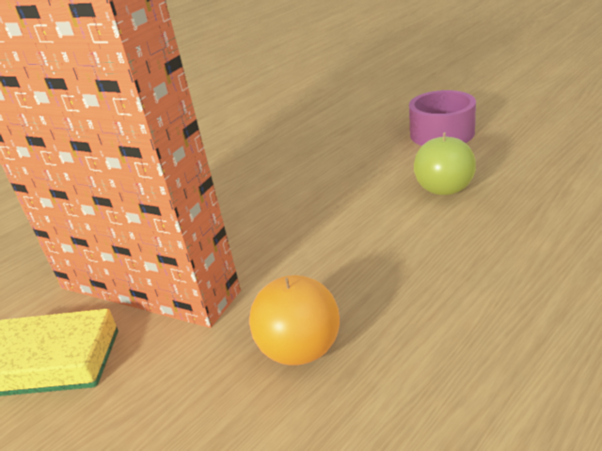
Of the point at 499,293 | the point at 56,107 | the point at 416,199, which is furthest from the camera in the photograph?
the point at 416,199

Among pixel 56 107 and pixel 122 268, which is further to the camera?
pixel 122 268

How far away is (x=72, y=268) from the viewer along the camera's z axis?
1.987 feet

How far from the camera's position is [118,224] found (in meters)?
0.524

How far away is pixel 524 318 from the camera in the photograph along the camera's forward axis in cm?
50.8

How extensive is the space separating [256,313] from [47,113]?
243mm

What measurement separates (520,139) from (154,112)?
53.6 centimetres

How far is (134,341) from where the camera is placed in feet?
1.816

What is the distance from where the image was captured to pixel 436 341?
19.65 inches

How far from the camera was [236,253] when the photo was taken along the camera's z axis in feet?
2.139

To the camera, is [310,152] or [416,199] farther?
[310,152]

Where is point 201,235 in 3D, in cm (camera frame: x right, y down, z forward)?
(-9.0, 0.9, 51.8)

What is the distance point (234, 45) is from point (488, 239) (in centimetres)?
94.5

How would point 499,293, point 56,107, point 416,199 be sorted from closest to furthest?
point 56,107, point 499,293, point 416,199

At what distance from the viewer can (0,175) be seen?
925mm

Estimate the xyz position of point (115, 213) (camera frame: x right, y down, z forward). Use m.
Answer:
(-0.168, -0.011, 0.517)

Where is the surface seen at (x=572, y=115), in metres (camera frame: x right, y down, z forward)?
(0.389, -0.159, 0.819)

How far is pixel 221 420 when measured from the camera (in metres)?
0.461

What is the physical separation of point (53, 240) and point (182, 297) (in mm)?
161

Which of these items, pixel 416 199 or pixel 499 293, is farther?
pixel 416 199

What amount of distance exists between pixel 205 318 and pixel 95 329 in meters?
0.101

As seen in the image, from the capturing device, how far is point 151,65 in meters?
0.430

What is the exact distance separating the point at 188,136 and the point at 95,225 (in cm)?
14.0
